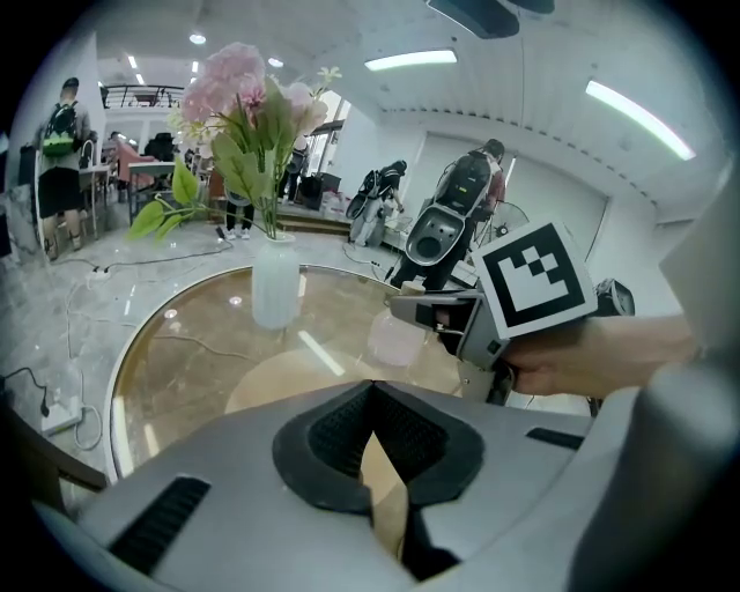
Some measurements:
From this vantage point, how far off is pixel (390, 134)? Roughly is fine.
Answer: approximately 113 inches
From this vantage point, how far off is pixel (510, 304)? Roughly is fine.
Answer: approximately 4 inches
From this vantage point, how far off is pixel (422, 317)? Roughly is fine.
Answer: approximately 7 inches
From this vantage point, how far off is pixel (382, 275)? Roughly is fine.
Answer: approximately 77 inches
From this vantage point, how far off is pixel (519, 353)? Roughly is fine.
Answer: approximately 4 inches
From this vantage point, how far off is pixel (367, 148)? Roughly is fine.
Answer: approximately 126 inches
